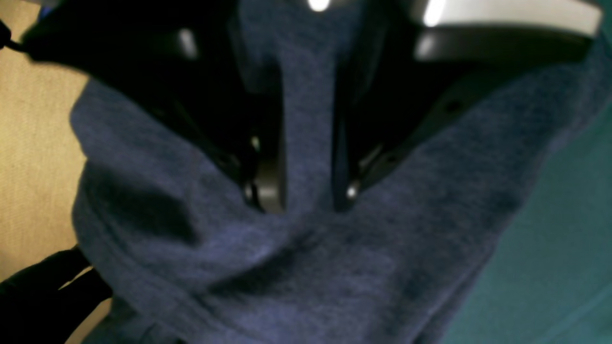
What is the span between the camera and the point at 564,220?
13.8cm

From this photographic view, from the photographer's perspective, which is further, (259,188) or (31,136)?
(31,136)

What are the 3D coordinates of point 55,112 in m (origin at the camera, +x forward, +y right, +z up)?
(0.948, -0.932, 0.219)

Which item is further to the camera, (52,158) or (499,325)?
(52,158)

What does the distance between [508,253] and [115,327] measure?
9.33 inches

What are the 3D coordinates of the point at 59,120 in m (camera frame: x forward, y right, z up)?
(0.954, -0.920, 0.190)

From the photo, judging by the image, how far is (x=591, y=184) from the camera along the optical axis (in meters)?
0.134

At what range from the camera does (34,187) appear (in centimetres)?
99.8

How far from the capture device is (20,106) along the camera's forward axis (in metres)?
0.945

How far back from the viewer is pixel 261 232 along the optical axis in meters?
0.124

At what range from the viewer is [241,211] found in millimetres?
121

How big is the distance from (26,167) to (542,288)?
58.91 inches

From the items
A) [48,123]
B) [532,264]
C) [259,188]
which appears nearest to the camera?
[259,188]

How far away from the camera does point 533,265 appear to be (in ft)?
0.470

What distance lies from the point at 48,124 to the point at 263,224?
4.191ft

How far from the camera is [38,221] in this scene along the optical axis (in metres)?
1.019

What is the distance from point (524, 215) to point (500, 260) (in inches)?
1.11

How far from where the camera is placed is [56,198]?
1002 mm

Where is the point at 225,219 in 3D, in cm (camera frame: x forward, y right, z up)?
(12.0, -3.9, -2.4)

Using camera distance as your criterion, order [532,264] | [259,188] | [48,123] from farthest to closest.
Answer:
[48,123]
[532,264]
[259,188]

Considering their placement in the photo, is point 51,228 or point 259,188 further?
point 51,228

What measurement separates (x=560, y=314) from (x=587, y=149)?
98 mm
